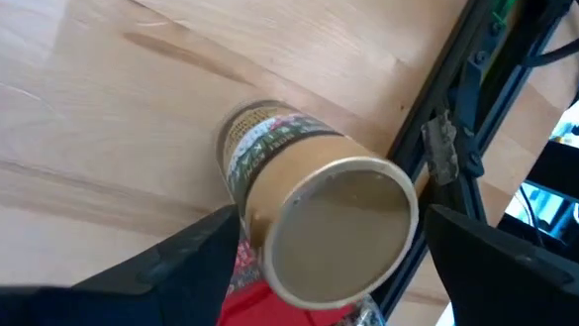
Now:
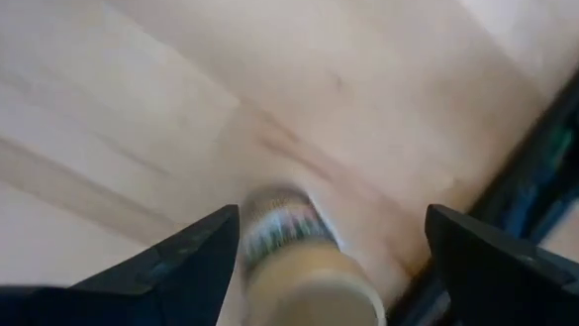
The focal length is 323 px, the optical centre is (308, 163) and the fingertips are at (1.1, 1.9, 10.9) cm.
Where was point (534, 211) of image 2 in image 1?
[490, 83]
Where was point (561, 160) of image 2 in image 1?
[514, 16]
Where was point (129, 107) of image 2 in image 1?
out of view
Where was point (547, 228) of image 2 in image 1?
[503, 104]
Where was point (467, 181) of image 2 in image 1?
[409, 60]
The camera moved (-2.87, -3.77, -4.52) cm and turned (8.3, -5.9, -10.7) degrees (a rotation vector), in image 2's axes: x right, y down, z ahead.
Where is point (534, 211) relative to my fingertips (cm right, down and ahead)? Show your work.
In image 1: (490, 83)
Lens distortion: small
Without the rotation = (490, 83) rotated by (-8.3, 5.9, 10.7) degrees = (541, 167)
Shift in y = 167 - 211 = -44 px
Pixels from centre = 167 - 163 = 4 px
Depth = (focal length * move down - pixels from centre * move ahead) / shift = (323 * (-3.77) - 4 * (-4.52)) / (-44) = (-1217.71 - (-18.08)) / (-44) = -1199.63 / (-44) = 27.3 cm
Right of the camera: about 19.4 cm
Down from the camera: about 4.1 cm
Offset = (right, down, depth) - fingertips = (19.4, 4.1, 27.3) - (1.1, 1.9, 10.9) = (18.3, 2.2, 16.4) cm
Would closing now pinch that exact spot? no
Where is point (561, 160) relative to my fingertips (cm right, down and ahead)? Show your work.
In image 1: (514, 16)
Lens distortion: small
Without the rotation = (514, 16) rotated by (-8.3, 5.9, 10.7) degrees = (574, 104)
Shift in y = 104 - 160 = -56 px
Pixels from centre = 104 - 163 = -59 px
Depth = (focal length * move down - pixels from centre * move ahead) / shift = (323 * (-3.77) - (-59) * (-4.52)) / (-56) = (-1217.71 - 266.68) / (-56) = -1484.39 / (-56) = 26.5 cm
Right of the camera: about 21.1 cm
Down from the camera: about -0.3 cm
Offset = (right, down, depth) - fingertips = (21.1, -0.3, 26.5) - (1.1, 1.9, 10.9) = (20.0, -2.2, 15.6) cm
Would closing now pinch that exact spot? no
